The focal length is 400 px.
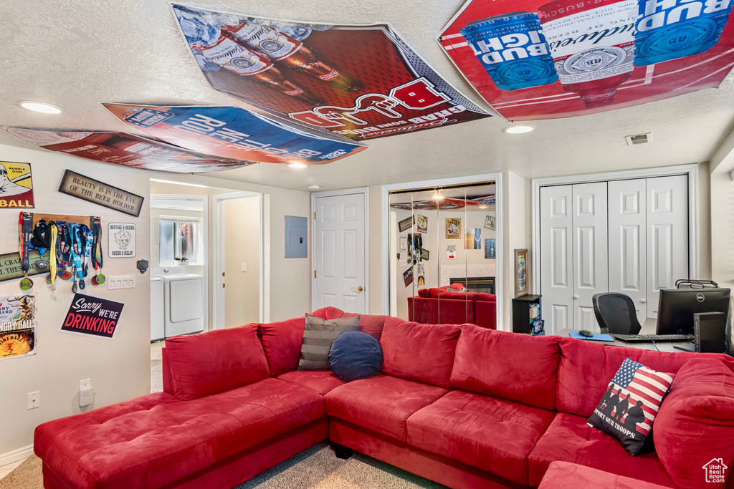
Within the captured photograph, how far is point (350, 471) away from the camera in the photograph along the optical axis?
2.54 m

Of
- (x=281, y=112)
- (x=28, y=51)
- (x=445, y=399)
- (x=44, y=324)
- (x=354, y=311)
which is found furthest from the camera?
(x=354, y=311)

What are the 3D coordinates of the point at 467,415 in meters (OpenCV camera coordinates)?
(0.58, 0.98, 2.29)

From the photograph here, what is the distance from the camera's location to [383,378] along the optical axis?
9.78 feet

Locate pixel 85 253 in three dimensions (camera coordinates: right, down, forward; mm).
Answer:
(-2295, 70, 3256)

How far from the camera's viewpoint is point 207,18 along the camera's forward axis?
4.14 feet

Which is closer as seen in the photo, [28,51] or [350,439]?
[28,51]

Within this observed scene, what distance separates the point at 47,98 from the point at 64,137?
2.58ft

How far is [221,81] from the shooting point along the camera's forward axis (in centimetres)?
173

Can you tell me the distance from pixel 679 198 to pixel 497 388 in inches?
114

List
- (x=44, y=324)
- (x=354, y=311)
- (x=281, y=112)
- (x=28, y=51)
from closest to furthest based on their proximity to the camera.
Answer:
(x=28, y=51) < (x=281, y=112) < (x=44, y=324) < (x=354, y=311)

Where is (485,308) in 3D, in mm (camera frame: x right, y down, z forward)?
(1285, 691, 4324)

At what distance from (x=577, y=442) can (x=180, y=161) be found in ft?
10.9

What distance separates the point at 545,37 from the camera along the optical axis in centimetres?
139

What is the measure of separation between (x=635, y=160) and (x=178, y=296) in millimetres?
5767

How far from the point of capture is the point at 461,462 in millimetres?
2156

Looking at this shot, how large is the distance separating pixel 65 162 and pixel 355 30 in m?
2.93

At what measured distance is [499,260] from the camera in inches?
165

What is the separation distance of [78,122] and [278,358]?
206 cm

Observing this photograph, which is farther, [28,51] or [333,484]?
[333,484]

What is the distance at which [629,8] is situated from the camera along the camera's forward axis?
1.23 m

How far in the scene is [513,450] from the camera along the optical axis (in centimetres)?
194
